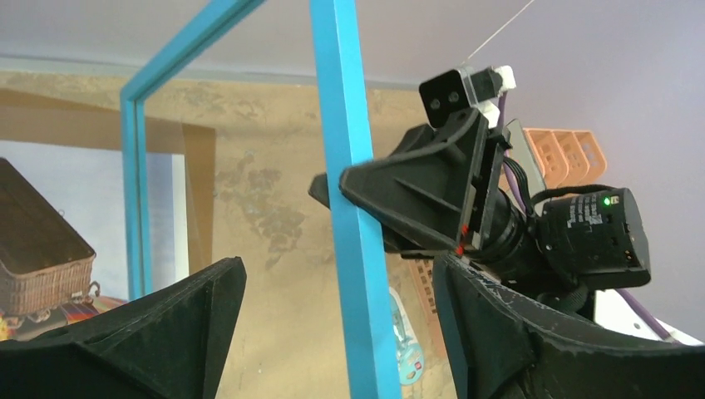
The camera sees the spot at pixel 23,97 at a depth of 453 mm.
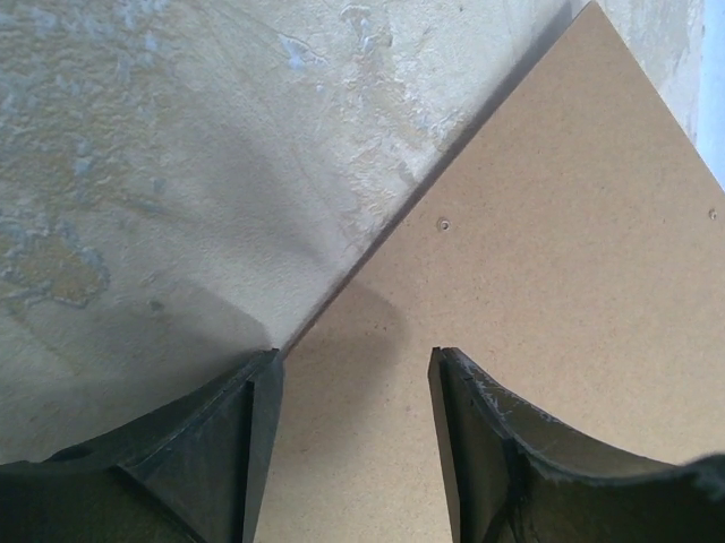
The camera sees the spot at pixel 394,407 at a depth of 187 mm.
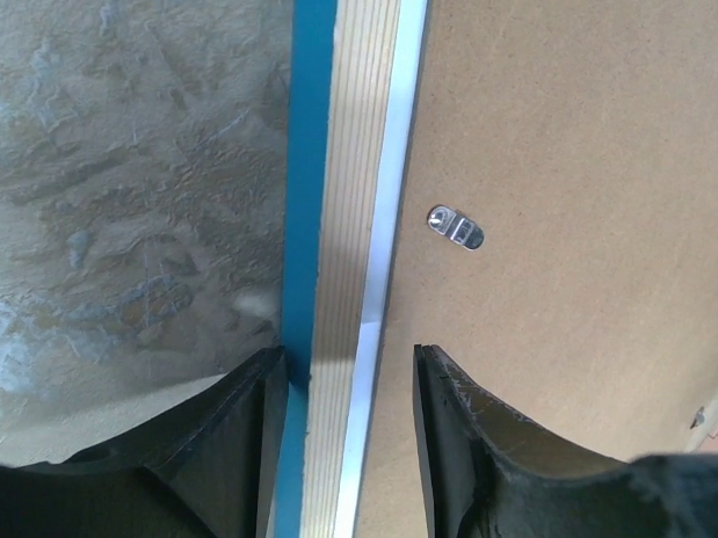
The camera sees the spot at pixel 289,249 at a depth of 138 mm.
